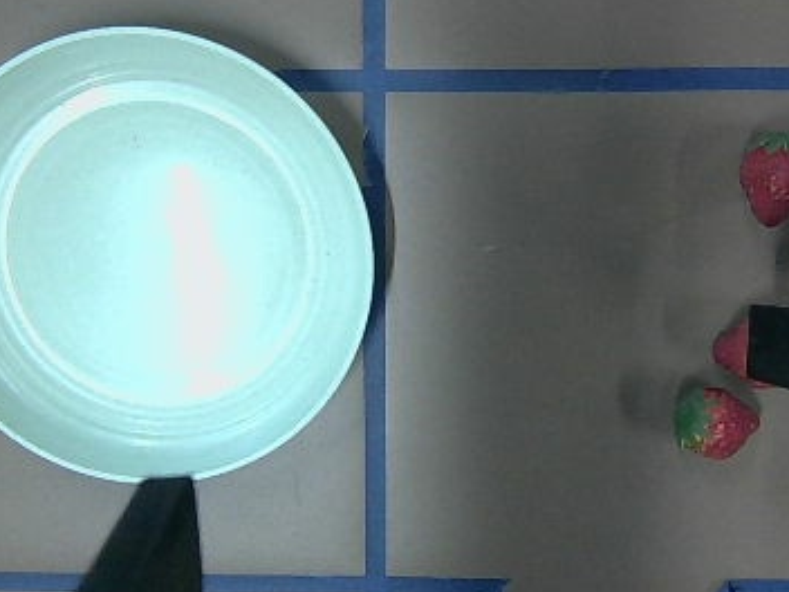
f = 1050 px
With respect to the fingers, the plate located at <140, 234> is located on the left.
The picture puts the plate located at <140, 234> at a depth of 46.3cm.
